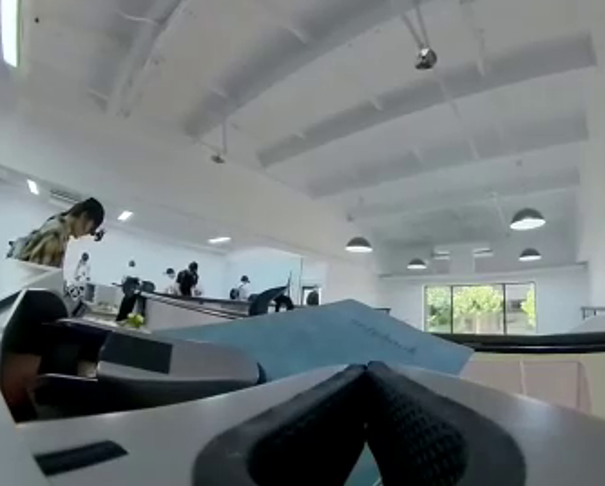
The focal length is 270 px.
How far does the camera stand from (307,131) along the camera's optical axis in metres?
4.297

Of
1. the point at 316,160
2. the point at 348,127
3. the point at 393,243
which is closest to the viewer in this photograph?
the point at 348,127

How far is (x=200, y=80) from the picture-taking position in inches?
126.32

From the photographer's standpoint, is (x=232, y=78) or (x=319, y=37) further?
(x=232, y=78)

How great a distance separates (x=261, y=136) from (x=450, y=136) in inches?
122.55

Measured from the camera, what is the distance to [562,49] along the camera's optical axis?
5.428ft

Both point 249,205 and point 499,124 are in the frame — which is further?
point 249,205

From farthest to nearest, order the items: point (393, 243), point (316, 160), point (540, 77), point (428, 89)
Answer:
point (393, 243) → point (316, 160) → point (428, 89) → point (540, 77)

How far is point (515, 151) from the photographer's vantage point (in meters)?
3.152

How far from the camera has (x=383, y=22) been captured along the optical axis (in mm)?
1968

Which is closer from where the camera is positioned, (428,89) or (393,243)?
(428,89)

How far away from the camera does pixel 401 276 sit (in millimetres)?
5853

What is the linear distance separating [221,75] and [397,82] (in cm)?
220.0

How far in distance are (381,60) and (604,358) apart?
327.7 cm

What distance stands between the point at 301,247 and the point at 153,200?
2886mm

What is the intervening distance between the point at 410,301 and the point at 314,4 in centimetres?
562.9

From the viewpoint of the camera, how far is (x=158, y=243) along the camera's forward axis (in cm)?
534.2

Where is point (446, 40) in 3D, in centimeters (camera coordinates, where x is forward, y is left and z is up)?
(212.5, -138.2, 209.9)

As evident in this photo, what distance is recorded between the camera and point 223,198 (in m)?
5.072

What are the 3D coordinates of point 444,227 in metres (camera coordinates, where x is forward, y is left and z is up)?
(5.431, -3.088, 0.321)

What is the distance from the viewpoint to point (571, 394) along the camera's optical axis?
255 millimetres

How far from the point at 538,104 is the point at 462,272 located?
3.754 meters

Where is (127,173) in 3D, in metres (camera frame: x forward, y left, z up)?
(4.248, 2.905, 1.084)
